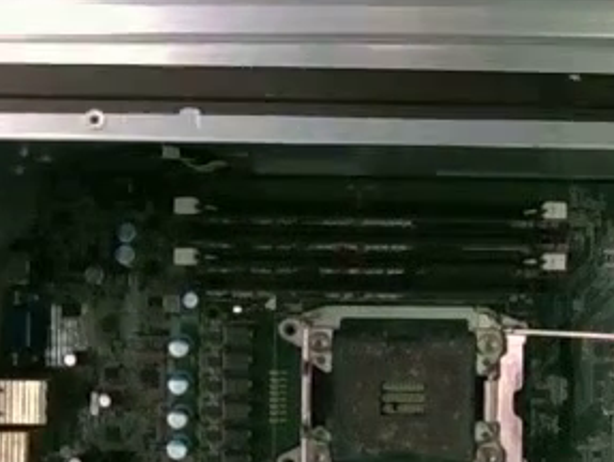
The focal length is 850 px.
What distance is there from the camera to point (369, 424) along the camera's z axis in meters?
0.348

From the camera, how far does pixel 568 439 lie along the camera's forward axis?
0.344 meters

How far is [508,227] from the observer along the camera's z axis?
34.8 centimetres

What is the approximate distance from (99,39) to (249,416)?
0.586 ft

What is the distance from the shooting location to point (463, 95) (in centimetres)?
20.4

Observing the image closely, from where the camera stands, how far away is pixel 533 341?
1.133 ft

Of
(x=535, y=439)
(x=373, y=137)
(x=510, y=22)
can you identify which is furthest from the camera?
(x=510, y=22)

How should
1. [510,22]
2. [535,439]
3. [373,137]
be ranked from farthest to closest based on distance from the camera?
[510,22], [535,439], [373,137]

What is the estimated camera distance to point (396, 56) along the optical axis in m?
0.379

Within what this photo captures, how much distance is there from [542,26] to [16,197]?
231 mm

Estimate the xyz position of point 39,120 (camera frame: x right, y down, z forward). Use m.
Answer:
(-0.064, -0.026, 0.213)

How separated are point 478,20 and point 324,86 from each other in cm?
19.4

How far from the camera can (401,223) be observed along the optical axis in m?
0.352

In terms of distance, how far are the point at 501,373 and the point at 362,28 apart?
16.3 cm

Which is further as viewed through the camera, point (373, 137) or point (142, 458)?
point (142, 458)

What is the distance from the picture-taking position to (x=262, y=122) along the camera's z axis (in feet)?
0.683

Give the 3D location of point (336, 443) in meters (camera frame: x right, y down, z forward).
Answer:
(0.013, 0.088, 0.348)

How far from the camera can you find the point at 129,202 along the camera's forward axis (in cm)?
35.7

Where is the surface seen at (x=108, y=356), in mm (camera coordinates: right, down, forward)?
(-81, 52, 360)

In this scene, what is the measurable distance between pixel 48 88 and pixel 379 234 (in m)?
0.172

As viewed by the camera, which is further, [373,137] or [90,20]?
[90,20]

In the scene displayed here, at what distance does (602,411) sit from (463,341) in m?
0.066

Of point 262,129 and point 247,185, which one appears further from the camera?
point 247,185
